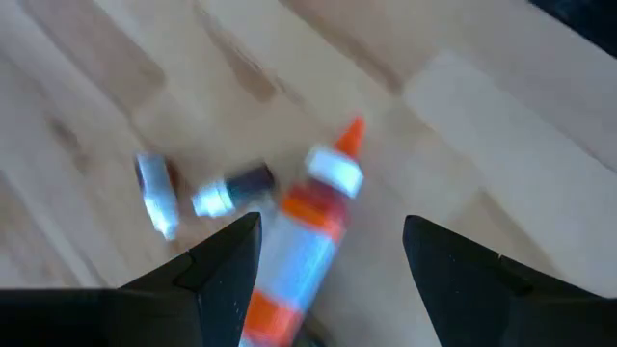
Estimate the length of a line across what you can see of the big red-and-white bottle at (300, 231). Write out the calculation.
True span ≈ 3.4 cm
Edges: (272, 221), (337, 246)
Apparent span = sqrt((337 - 272)^2 + (246 - 221)^2) = 70 px
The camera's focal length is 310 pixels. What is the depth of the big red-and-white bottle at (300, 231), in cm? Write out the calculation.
Distance from the camera = focal length * true span / apparent span = 310 * 3.4 / 70 = 15.1 cm
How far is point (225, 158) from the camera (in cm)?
19.4
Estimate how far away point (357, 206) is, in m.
0.18
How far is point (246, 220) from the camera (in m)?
0.10
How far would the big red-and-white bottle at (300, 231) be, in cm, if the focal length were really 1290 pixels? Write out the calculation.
Distance from the camera = focal length * true span / apparent span = 1290 * 3.4 / 70 = 62.7 cm
